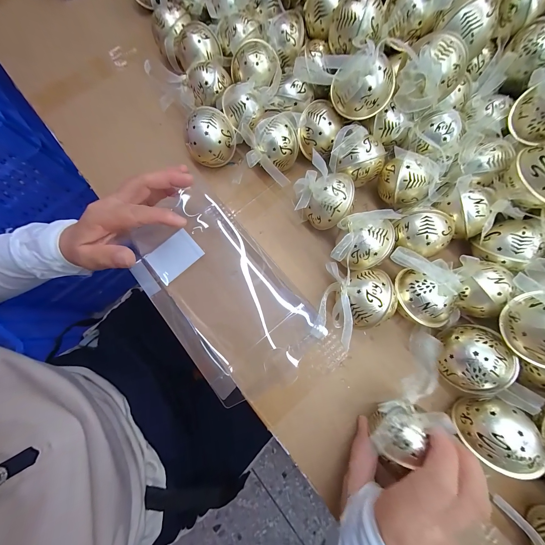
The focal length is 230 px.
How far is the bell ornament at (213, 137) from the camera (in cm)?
27.5
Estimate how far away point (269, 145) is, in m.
0.240
